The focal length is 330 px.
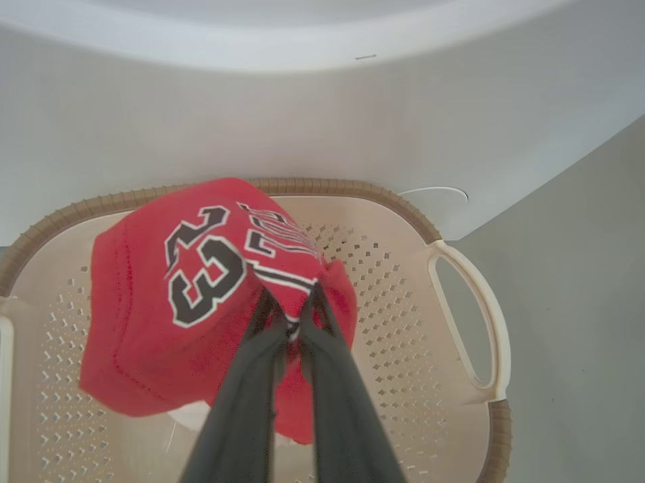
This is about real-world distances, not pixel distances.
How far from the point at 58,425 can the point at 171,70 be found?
9.12 inches

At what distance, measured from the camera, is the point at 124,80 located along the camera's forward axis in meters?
0.181

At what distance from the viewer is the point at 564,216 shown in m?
0.550

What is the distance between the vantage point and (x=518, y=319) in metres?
0.439

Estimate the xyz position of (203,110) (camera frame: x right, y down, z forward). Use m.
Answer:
(-0.075, -0.082, 0.203)

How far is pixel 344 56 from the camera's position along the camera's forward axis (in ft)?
0.569

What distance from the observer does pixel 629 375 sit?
0.467 metres

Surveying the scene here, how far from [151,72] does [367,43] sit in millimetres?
118

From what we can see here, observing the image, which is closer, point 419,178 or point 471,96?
point 471,96

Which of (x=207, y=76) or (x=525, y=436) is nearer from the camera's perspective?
(x=207, y=76)

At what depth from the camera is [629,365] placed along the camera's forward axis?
1.559ft

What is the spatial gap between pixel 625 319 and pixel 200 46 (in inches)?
25.75

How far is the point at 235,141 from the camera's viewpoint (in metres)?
0.228

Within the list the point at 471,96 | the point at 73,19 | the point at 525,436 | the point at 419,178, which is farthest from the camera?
the point at 525,436

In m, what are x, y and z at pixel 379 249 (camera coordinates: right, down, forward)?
(0.051, 0.008, 0.298)

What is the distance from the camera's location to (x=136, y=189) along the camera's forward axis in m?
0.235

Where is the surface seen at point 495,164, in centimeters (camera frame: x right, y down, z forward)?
(12.9, -5.7, 25.8)

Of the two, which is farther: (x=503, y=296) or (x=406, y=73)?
(x=503, y=296)

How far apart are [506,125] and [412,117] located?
61 millimetres

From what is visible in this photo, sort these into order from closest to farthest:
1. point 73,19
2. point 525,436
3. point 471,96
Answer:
1. point 73,19
2. point 471,96
3. point 525,436

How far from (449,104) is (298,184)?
114 mm

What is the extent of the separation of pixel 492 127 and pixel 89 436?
1.134 feet

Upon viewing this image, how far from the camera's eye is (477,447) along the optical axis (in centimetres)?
19.9
